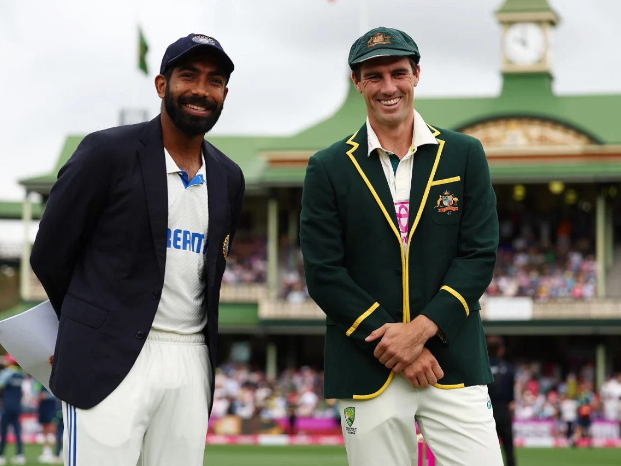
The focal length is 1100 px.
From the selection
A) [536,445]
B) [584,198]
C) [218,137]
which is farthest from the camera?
[218,137]

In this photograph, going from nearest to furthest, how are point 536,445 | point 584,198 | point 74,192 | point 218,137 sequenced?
point 74,192
point 536,445
point 584,198
point 218,137

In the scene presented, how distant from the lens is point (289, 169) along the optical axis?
36499mm

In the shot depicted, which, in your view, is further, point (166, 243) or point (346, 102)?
point (346, 102)

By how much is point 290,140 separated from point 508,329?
11.4m

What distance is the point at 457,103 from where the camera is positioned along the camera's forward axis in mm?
39950

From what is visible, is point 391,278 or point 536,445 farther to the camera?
point 536,445

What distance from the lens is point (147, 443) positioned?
479cm

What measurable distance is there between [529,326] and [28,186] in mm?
18058

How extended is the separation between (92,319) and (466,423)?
5.61 feet

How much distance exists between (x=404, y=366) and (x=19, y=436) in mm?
15456

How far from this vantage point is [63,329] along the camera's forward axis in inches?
188

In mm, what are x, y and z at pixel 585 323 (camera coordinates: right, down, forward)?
(8199, 2700, 32831)

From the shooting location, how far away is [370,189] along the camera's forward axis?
5063 millimetres

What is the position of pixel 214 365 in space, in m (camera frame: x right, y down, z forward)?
(-0.44, 0.61, 5.07)

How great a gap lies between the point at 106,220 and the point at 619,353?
32297mm

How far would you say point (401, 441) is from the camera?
16.3ft

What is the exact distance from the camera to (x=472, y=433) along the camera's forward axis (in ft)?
16.1

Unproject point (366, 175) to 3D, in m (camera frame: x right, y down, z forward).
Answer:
(0.26, -0.27, 5.10)

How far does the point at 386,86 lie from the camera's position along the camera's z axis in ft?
16.5

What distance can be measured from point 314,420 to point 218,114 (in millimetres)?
24762

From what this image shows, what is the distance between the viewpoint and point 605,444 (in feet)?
87.3
